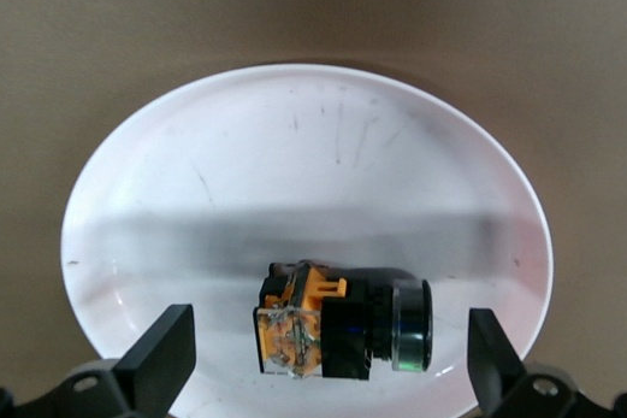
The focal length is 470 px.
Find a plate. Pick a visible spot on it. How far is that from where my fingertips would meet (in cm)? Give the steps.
Where the fingertips would meet: pixel (335, 318), depth ≈ 16.4 cm
Plate: pixel (252, 168), depth ≈ 17.5 cm
Ahead = object depth − fingertip depth = 17.5 − 16.4 = 1.1 cm
Right of the fingertips ≈ -3.2 cm
Down from the fingertips ≈ -5.3 cm
Straight-line distance = √(ahead² + right² + down²) = √(1.1² + (-3.2)² + (-5.3)²) = 6.3 cm
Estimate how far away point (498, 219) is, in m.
0.18
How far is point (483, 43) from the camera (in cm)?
15.8
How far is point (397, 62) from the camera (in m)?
0.16
